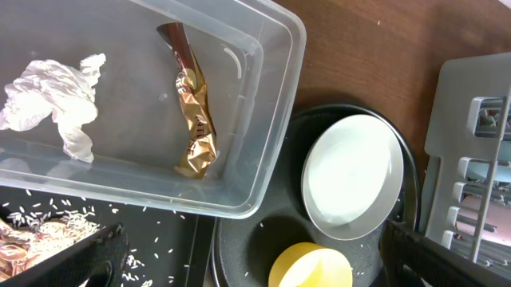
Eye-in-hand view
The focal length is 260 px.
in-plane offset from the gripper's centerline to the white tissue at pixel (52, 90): 16.7 centimeters left; 1.9 centimeters up.
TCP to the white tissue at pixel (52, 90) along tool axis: 13.7 centimeters.
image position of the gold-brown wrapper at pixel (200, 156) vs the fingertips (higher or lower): Higher.
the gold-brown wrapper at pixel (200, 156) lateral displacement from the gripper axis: 5.9 centimeters left.
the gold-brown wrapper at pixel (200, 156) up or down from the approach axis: Down.
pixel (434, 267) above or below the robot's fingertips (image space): Below.
